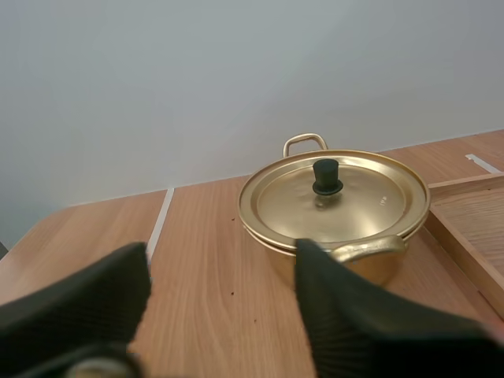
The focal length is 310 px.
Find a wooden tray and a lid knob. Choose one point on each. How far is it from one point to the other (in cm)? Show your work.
Wooden tray: at (466, 216), depth ≈ 31.5 cm
Lid knob: at (326, 185), depth ≈ 27.8 cm
Offset in the image plane ≈ 15.8 cm
Depth offset = 31.5 - 27.8 = 3.7 cm
Total distance = √(offset in the image plane² + depth offset²) = √(15.8² + 3.7²) = 16.2 cm
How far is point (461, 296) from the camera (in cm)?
24.9
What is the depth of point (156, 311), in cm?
29.0
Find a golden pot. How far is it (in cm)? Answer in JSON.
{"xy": [359, 202], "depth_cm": 26.2}
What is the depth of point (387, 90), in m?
0.441
